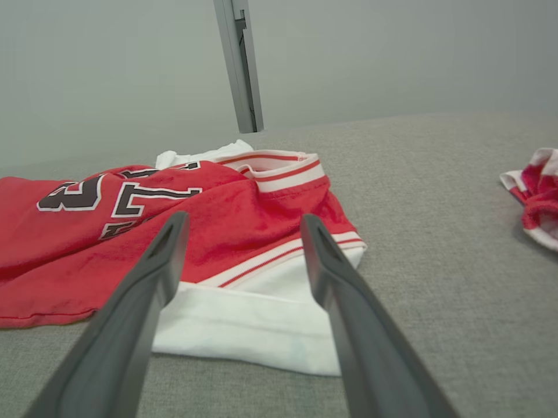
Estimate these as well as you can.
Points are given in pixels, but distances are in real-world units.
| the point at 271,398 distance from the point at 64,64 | 82 centimeters |
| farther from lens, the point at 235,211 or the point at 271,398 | The point at 235,211 |
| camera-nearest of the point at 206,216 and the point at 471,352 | The point at 471,352 |
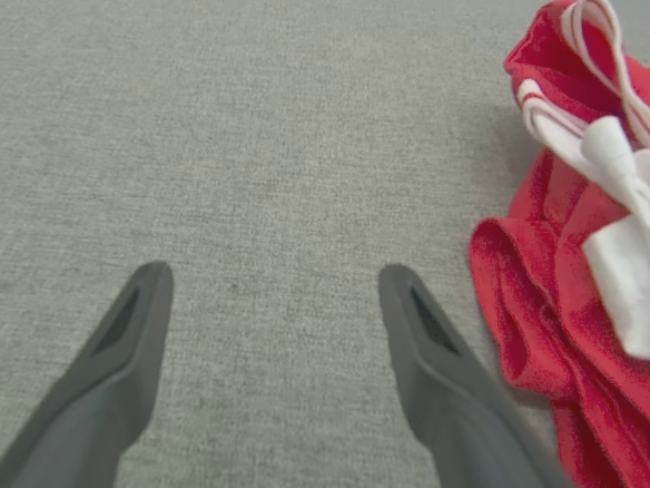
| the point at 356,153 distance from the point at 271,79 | 6 centimeters |
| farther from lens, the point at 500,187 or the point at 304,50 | The point at 304,50 |
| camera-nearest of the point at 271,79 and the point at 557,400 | The point at 557,400 |
